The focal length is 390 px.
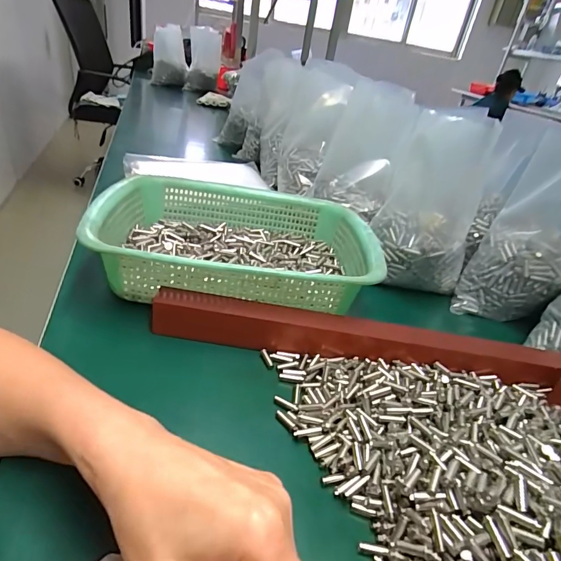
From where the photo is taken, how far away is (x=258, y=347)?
37.1 cm

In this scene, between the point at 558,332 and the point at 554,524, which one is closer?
the point at 554,524

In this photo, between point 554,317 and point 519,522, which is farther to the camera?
point 554,317

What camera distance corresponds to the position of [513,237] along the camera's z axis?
1.483ft

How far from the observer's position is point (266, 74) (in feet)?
2.985

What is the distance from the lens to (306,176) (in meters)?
0.671

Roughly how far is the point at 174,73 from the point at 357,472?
1714 millimetres

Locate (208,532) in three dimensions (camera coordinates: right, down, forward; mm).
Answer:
(-30, 105, 162)

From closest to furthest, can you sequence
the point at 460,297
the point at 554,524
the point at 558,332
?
the point at 554,524 < the point at 558,332 < the point at 460,297

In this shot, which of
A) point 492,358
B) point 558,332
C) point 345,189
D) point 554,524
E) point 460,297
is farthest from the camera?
point 345,189

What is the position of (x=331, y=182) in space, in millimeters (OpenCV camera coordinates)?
(76, -146, 579)

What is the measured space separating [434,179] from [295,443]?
0.393 m

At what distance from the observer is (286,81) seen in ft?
2.939

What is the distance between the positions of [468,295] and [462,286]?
16 mm

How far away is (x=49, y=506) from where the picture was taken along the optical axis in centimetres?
22.4

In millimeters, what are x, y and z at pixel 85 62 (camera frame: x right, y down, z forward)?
(-1019, -1139, 2023)

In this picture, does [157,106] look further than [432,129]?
Yes

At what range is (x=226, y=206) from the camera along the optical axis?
0.687 m

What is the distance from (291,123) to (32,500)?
688mm

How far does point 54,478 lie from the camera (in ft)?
0.772

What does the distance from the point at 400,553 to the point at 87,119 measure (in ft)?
8.655

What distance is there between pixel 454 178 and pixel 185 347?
0.402m

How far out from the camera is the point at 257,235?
524 millimetres
